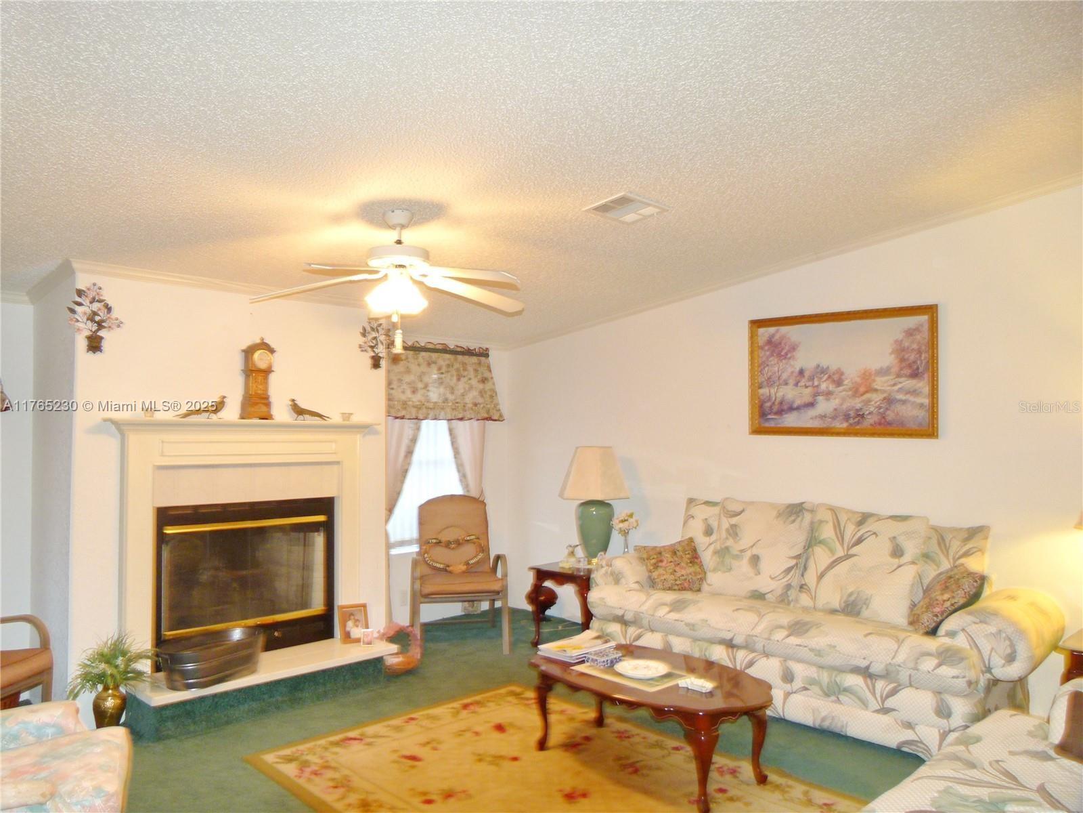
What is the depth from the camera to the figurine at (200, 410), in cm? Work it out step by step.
Edges: (176, 417), (226, 397)
Actual span parallel to the image plane ≈ 28.6 cm
Span in pixels = √((226 − 176)² + (417 − 397)²) = 54 px
Focal length ≈ 780 px
Depth = focal length × actual span / span in pixels = 780 × 28.6 / 54 = 413.1 cm
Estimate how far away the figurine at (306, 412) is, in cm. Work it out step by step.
Edges: (288, 400), (328, 420)
Actual span parallel to the image plane ≈ 25.9 cm
Span in pixels = √((328 − 288)² + (420 − 400)²) = 45 px
Depth = focal length × actual span / span in pixels = 780 × 25.9 / 45 = 448.9 cm
